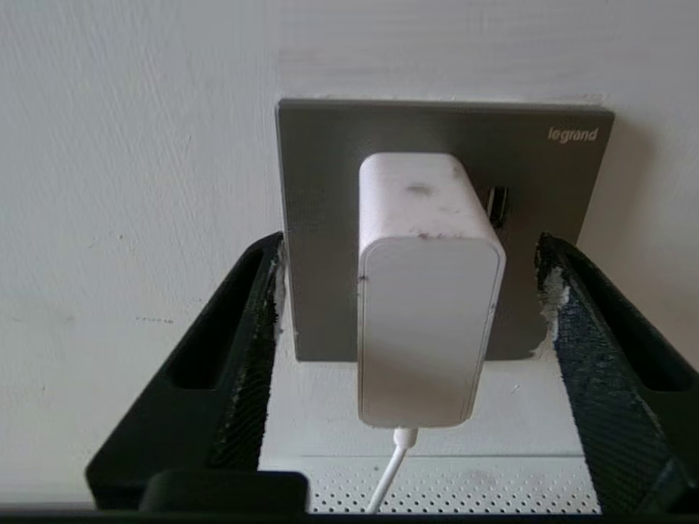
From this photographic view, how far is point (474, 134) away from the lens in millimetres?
124

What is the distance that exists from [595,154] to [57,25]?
143 mm

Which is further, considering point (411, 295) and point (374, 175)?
point (374, 175)

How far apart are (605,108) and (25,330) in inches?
8.19

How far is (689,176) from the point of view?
0.135m

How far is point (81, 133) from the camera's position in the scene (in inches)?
5.38

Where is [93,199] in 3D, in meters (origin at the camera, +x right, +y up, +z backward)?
(-0.078, 0.019, -0.148)

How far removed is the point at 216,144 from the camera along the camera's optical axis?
0.137 m

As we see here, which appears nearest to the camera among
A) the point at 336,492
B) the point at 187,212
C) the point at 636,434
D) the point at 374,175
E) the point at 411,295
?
the point at 636,434

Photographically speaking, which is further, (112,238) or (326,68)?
(112,238)

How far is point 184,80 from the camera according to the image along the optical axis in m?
0.127

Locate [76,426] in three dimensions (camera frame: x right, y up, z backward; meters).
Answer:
(-0.120, -0.072, -0.210)

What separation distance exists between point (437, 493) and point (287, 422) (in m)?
0.070

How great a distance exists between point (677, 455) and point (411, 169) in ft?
0.268

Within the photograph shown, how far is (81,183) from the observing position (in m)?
0.145

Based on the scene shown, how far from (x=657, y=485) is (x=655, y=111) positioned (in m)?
0.102

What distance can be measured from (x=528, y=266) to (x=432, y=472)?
0.109 meters

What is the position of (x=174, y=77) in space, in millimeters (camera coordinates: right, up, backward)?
(-46, 49, -127)

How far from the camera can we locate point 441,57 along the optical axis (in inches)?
4.83

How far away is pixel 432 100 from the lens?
127 mm

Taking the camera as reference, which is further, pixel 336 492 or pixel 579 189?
pixel 336 492

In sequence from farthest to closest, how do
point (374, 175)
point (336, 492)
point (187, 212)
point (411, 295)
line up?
point (336, 492)
point (187, 212)
point (374, 175)
point (411, 295)

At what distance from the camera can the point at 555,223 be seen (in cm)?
13.8
